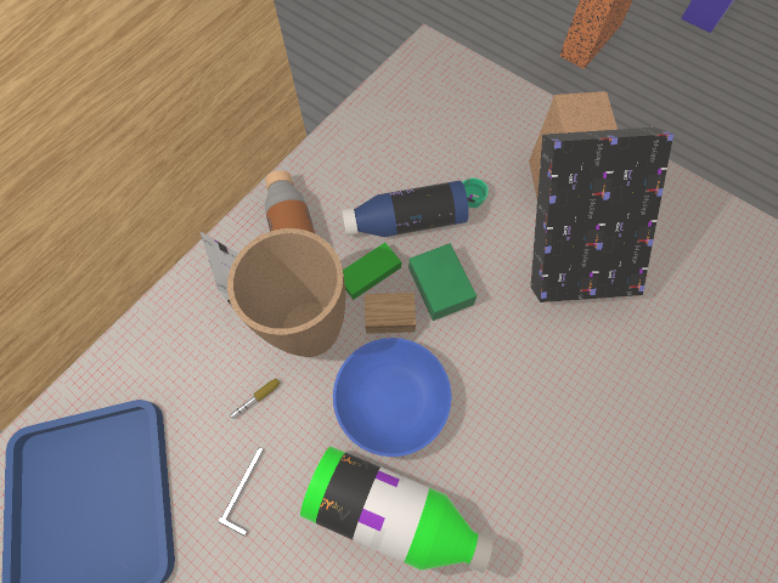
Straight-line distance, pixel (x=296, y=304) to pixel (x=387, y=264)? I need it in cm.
around 10.8 cm
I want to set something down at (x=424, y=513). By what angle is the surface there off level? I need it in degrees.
around 20 deg
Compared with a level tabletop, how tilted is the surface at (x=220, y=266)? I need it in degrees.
around 73 deg
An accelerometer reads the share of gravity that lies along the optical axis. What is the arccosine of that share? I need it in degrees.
around 22 deg
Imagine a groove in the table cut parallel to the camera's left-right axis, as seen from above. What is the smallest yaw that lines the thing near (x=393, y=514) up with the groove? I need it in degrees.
around 22 deg
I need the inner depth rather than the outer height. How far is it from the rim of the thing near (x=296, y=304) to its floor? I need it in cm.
around 12.8 cm
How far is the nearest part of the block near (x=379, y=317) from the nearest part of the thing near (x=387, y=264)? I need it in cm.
around 1.1 cm
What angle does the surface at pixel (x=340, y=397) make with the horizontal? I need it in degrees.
around 51 deg
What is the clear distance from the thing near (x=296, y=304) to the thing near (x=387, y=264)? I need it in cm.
around 2.1 cm
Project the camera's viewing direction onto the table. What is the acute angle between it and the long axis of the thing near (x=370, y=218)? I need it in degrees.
around 81 deg
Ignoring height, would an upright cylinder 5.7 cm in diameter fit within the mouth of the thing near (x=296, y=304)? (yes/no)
yes
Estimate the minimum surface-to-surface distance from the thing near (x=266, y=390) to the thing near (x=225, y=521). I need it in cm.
around 3.8 cm
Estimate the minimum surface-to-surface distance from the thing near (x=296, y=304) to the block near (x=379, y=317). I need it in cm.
around 2.3 cm
